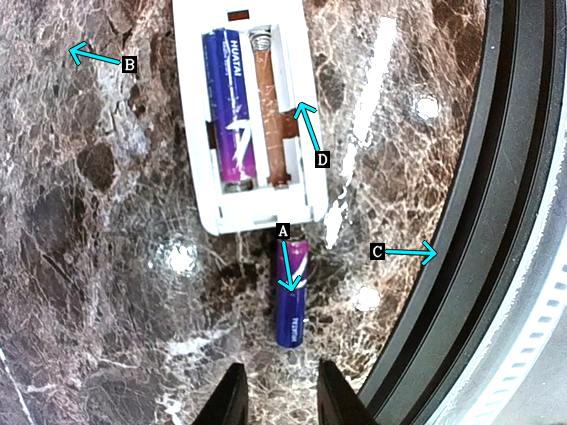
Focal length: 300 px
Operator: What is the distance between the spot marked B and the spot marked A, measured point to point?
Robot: roughly 4.7 in
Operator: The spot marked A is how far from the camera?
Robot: roughly 3.9 in
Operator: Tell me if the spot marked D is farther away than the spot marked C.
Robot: no
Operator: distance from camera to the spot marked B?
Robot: roughly 3.3 in
